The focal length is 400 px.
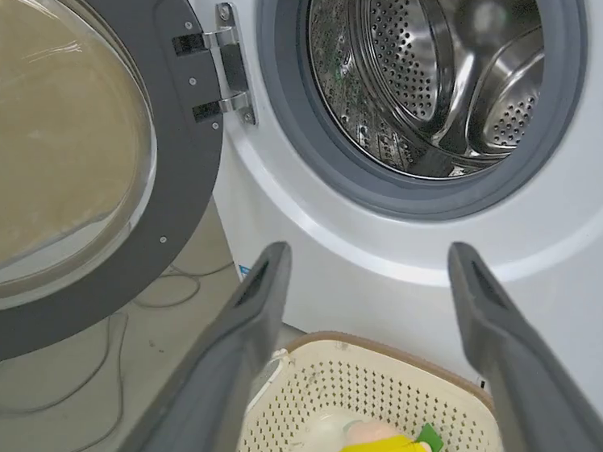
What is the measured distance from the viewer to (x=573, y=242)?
34.1 cm

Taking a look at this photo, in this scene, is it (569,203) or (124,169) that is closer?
(569,203)

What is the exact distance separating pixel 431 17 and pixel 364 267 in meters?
0.480

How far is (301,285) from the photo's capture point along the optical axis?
641 millimetres

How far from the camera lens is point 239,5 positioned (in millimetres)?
461

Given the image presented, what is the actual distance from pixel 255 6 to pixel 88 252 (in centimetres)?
32.4

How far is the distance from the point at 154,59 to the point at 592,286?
0.494m

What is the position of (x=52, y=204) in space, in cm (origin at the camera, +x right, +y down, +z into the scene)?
(-24.0, -2.1, 42.0)

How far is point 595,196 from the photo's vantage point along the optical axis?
318 mm

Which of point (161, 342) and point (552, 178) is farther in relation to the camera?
point (161, 342)

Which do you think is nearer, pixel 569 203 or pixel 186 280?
pixel 569 203

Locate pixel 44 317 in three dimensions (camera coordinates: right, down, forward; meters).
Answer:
(-0.270, 0.097, 0.456)

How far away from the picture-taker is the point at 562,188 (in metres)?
0.334

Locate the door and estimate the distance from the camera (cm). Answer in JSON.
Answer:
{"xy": [185, 155], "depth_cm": 48.9}

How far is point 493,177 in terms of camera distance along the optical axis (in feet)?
1.210

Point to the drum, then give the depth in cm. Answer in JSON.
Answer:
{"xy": [428, 49], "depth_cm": 71.2}

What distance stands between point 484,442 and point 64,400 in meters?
0.691

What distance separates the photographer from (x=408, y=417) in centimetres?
53.0

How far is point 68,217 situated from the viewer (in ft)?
1.423
